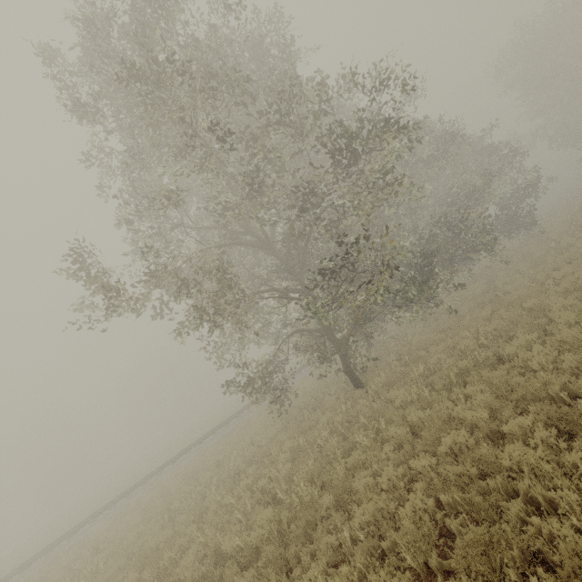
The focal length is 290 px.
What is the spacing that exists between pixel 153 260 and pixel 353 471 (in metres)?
8.78

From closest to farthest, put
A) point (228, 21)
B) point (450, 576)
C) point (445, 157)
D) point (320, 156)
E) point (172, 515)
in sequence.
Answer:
point (450, 576) < point (228, 21) < point (172, 515) < point (320, 156) < point (445, 157)

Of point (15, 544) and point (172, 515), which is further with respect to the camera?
point (15, 544)

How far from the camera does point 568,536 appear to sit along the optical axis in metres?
3.30

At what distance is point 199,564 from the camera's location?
24.9 feet

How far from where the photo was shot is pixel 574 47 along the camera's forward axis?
2738 centimetres

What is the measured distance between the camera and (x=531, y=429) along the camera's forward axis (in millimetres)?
5293

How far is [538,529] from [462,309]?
1309 cm

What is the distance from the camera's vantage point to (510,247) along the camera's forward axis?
76.5ft

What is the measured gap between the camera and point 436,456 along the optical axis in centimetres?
648

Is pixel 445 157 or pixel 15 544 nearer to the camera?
pixel 445 157

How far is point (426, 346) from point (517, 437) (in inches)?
313

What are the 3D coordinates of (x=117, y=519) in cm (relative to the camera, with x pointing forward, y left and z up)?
(1667, 992, -1310)

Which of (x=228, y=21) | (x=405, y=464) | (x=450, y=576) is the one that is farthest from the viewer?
(x=228, y=21)

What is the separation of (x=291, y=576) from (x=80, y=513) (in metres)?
32.2

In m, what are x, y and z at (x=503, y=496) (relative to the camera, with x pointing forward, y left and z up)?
(4.65, -3.39, -3.28)

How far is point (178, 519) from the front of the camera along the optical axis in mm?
10922

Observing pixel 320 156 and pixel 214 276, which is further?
pixel 320 156

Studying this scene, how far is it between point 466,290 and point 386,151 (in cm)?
1328

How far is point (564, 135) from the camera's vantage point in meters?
29.3

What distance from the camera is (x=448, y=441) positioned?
229 inches

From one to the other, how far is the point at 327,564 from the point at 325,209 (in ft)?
34.4
